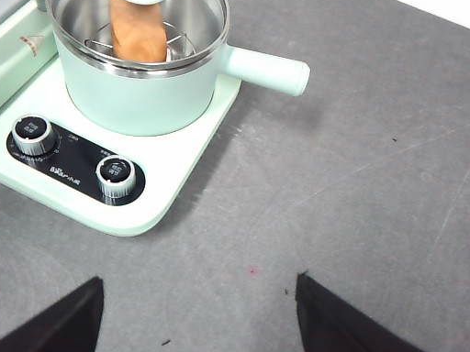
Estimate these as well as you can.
Query: From the camera's own point of view, is the orange-brown potato toward its left or right?
Result: left
Query: If a crop box centered on the orange-brown potato were slid until it was centered on the pot handle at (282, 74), would it slide right or left?
Result: right
